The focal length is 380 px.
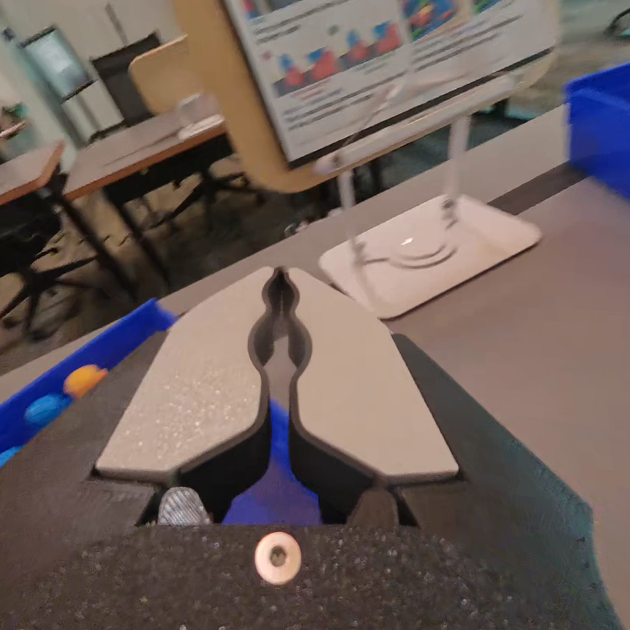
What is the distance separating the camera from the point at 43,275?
1.97 m

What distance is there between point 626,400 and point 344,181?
0.991 ft

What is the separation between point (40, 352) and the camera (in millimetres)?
1811

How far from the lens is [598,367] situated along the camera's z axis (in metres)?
0.32

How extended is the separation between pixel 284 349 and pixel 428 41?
0.33 m

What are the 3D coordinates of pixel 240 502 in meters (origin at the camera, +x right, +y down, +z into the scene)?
(-0.063, 0.152, 0.309)

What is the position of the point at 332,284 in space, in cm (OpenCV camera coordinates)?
(2.0, -4.1, 48.3)

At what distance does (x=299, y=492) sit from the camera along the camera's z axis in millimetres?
306

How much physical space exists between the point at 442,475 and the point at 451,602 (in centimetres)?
2.1

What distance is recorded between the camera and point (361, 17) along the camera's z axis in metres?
0.32

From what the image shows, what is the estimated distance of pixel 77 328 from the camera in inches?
74.05

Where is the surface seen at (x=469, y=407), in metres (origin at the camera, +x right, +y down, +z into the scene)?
(0.030, 0.018, 0.080)

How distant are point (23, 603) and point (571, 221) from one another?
543 mm

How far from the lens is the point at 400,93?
0.35 metres

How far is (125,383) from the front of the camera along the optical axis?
0.253 feet

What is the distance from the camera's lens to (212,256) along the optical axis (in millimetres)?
2046

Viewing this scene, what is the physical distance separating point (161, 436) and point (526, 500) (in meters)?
0.06

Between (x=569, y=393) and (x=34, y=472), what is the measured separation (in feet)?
1.16
